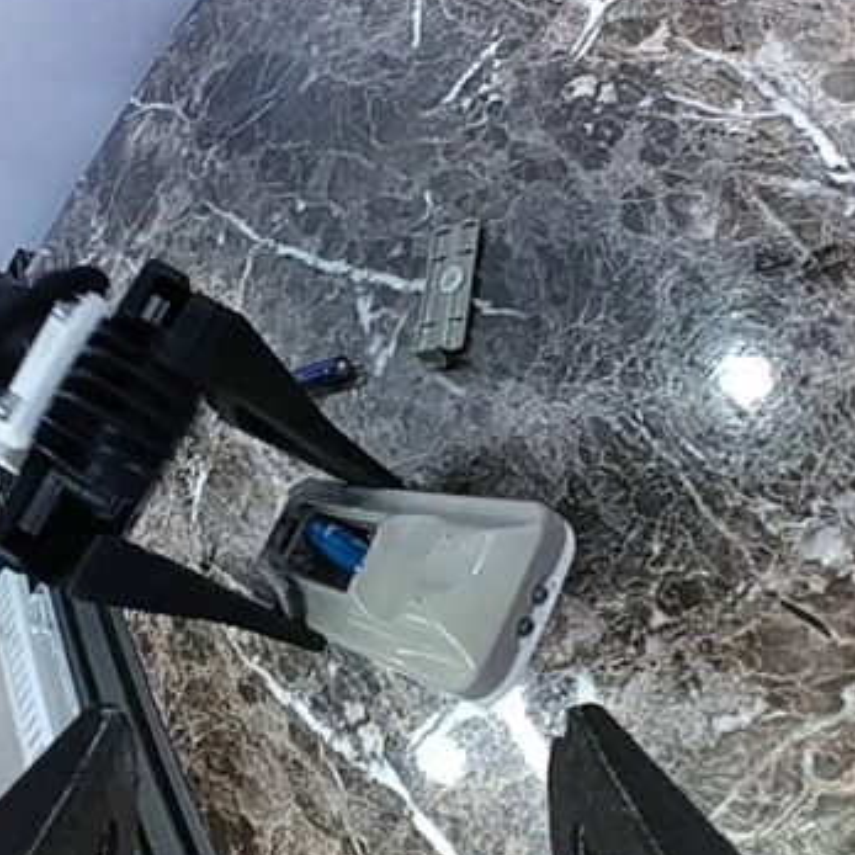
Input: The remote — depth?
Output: ~0.207 meters.
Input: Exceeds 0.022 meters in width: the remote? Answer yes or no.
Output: Yes.
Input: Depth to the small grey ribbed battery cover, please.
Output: ~0.328 meters.
